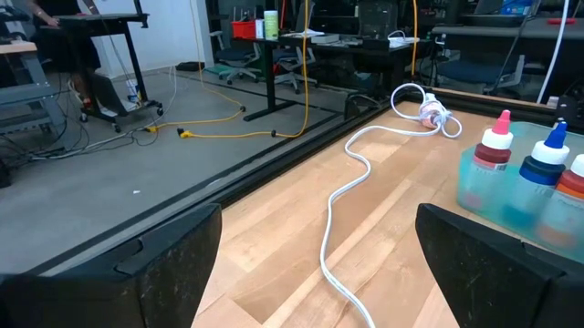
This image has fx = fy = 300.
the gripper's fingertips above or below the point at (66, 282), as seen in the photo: above
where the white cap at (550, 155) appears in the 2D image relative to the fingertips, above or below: above
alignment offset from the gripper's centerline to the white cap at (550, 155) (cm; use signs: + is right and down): 24.3, 3.2
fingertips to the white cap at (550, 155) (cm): 30.4
